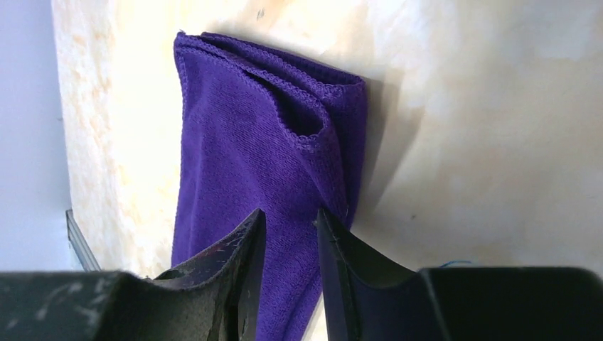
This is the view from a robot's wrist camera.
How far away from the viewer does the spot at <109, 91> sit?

361 millimeters.

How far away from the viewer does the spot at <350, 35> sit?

129 millimeters.

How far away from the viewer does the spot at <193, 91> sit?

209 millimeters.

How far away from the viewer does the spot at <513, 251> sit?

100 millimeters.

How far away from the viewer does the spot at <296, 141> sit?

138 millimeters.

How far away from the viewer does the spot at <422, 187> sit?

118 millimeters.

